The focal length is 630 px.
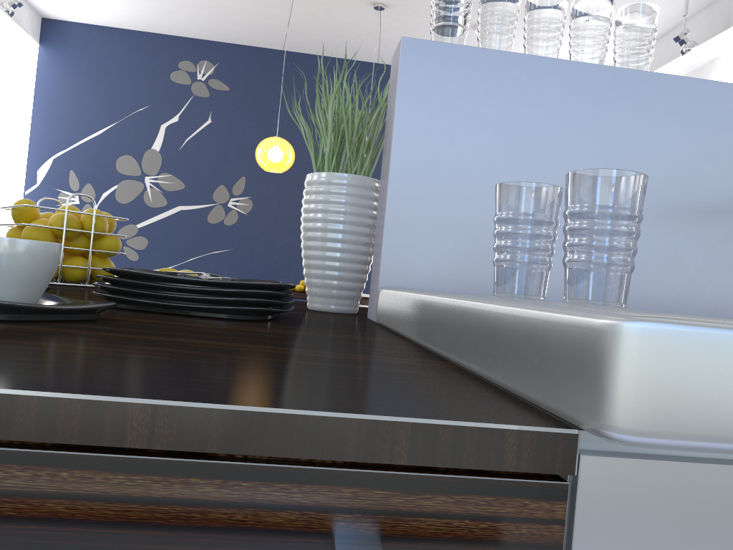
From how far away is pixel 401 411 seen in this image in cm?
29

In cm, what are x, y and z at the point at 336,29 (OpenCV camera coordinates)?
(-31, -253, 654)

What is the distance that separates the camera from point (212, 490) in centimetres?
26

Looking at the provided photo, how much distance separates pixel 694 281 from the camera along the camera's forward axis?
1.04 m

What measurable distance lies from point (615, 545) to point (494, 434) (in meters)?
0.08

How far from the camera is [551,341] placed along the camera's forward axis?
322mm

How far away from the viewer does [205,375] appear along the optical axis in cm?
33

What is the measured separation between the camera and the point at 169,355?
15.6 inches

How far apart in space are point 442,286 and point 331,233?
0.76 ft

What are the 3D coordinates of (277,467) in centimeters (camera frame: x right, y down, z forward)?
(-4, 8, 27)

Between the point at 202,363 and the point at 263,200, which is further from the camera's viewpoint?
the point at 263,200

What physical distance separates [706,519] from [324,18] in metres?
6.61

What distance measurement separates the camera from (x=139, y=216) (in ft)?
23.3

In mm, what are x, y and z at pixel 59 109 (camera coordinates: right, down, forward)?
(-3388, -1830, 7012)

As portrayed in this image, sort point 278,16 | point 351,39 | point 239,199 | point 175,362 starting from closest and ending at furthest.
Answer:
point 175,362, point 278,16, point 351,39, point 239,199

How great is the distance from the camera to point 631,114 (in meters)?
1.03

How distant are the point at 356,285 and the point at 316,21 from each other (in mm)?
5871

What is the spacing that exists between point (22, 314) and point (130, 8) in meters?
6.97

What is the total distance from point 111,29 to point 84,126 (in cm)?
113

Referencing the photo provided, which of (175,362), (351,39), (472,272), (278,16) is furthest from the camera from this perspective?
(351,39)

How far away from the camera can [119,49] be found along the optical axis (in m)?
7.09

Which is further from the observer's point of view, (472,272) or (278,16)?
(278,16)

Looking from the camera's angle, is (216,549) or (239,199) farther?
(239,199)
